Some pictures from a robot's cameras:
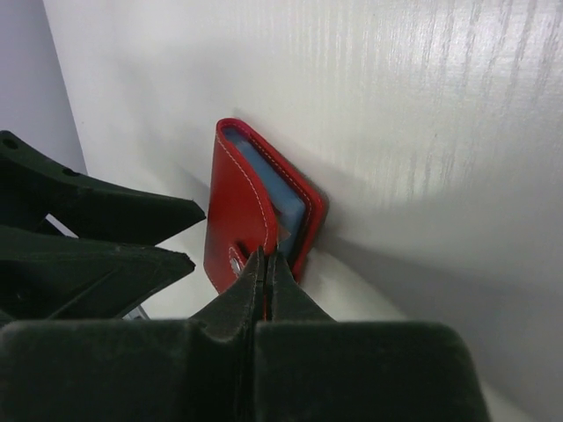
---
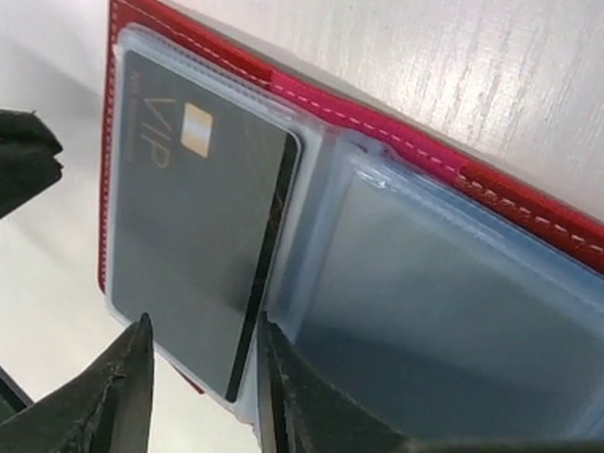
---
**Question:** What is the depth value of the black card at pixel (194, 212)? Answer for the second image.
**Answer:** 155 millimetres

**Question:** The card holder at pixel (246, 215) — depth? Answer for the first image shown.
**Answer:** 156 millimetres

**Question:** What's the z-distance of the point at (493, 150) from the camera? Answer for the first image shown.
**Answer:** 89 millimetres

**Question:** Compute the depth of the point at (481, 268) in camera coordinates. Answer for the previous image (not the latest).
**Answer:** 100 millimetres

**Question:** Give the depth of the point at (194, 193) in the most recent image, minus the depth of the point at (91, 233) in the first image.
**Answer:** -60 millimetres

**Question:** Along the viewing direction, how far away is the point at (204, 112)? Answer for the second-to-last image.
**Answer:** 204 millimetres

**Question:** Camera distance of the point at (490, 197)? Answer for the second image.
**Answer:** 114 millimetres

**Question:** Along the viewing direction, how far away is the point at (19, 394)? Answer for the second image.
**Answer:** 328 millimetres

